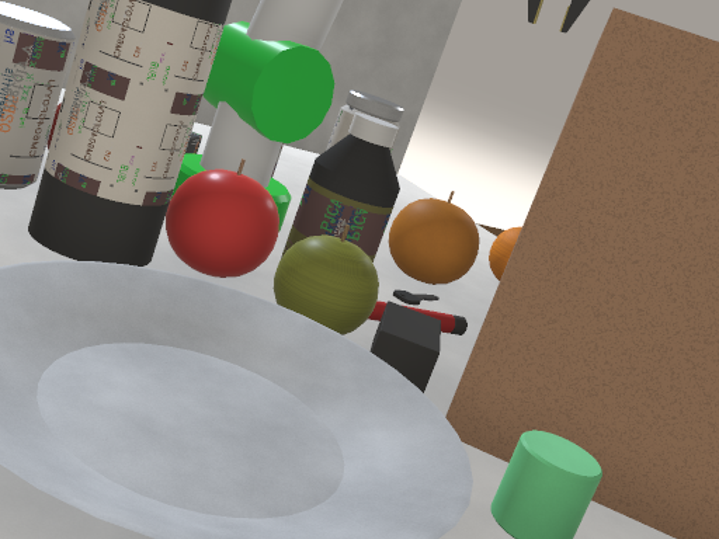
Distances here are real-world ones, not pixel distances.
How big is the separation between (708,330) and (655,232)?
0.167ft

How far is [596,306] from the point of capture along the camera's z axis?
421 mm

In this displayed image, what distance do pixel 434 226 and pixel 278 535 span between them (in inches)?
15.85

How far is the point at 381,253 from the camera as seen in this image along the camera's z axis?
29.65 inches

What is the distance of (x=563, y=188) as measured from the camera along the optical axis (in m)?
0.414

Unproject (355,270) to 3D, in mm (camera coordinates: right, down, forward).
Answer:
(-2, 0, 493)

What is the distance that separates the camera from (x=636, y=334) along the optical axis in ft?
1.376

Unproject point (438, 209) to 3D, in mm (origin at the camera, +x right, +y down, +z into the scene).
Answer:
(61, -46, 683)

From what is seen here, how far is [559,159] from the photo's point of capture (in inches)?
16.21

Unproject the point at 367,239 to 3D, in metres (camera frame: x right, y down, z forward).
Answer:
(0.005, -0.020, 0.566)

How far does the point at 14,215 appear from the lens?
526 millimetres

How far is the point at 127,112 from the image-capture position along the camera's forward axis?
470 millimetres

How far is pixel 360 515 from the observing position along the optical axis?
1.085ft

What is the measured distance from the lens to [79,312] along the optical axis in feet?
1.327

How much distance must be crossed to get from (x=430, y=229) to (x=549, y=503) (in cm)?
33.1

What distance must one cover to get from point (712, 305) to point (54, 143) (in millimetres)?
355

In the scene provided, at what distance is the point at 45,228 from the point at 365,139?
0.665ft
